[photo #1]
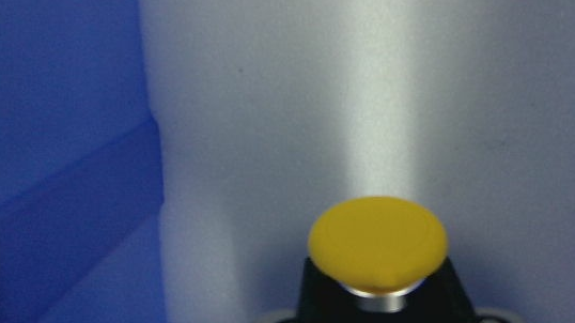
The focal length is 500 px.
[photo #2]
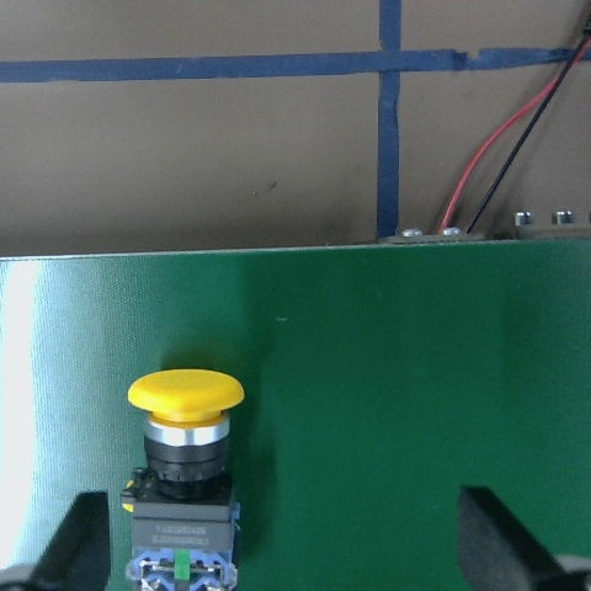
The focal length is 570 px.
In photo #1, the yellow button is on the right.
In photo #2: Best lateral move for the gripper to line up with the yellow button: left.
